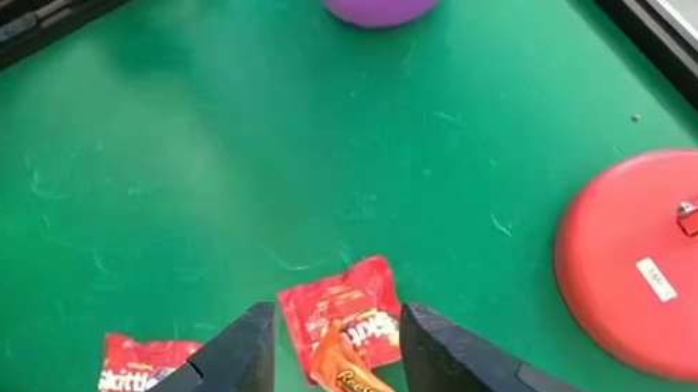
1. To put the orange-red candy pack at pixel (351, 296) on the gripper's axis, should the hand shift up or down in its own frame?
down
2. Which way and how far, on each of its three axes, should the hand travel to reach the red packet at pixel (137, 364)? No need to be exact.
134 mm to the left, 137 mm down and 187 mm forward
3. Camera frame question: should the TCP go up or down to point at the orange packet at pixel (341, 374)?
down
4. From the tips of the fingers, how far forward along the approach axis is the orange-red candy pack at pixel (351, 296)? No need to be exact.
193 mm
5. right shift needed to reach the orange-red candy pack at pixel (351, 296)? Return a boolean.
true
